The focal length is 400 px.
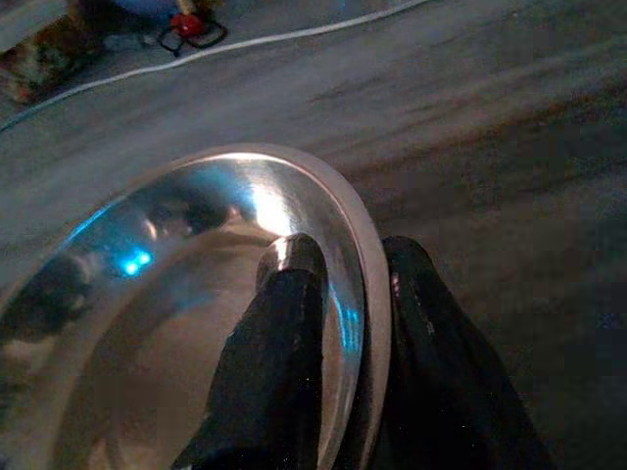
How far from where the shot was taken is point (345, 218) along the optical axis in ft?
0.36

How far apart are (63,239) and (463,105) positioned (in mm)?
174

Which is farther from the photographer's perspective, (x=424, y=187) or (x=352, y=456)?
(x=424, y=187)

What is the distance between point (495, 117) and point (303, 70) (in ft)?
0.37

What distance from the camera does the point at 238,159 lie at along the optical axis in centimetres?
14.8

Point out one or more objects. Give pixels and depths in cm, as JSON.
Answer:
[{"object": "bowl", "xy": [177, 295], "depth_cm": 16.3}]

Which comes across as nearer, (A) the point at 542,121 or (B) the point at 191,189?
(A) the point at 542,121

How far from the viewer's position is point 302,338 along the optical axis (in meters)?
0.07

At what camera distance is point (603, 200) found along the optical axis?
106 mm

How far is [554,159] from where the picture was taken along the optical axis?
4.74 inches

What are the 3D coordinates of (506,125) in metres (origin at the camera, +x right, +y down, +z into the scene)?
(0.067, -0.036, 0.136)

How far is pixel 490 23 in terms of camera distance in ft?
0.59

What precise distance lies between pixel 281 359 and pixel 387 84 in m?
0.15

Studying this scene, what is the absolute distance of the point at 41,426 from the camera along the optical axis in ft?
0.46

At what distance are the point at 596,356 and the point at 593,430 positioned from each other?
0.01 meters

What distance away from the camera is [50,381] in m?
0.15

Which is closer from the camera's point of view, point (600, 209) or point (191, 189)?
point (600, 209)

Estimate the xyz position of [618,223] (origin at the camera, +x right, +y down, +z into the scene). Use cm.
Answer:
(7.8, -0.1, 10.0)
